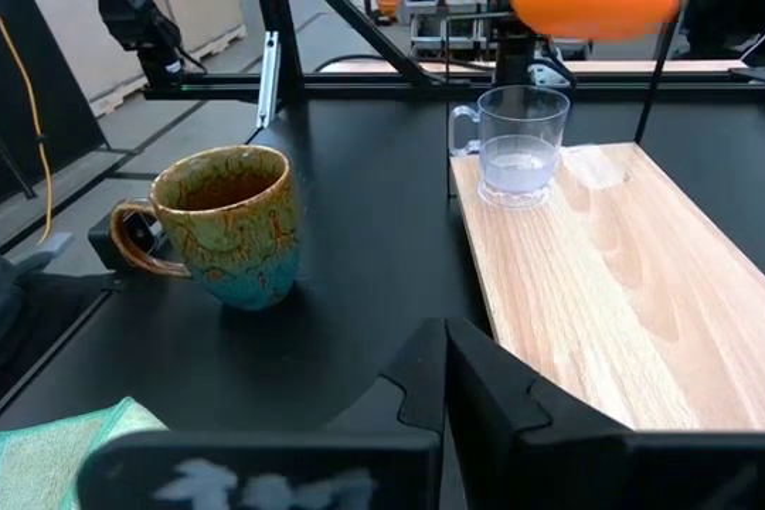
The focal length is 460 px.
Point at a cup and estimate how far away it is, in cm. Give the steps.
Pixel: (217, 196)
Opposite edges: (111, 228), (295, 228)
Size in pixels = 295 - 111 = 184 px
Actual size ≈ 14.6 cm
Depth = focal length × actual size / size in pixels = 460 × 14.6 / 184 = 36.5 cm
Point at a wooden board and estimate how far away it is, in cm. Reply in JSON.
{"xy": [636, 309], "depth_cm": 30.7}
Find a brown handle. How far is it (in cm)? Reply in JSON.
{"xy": [166, 268], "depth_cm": 37.9}
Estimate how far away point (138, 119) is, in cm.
287.9
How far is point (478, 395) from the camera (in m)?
0.07
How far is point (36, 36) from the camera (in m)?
2.18
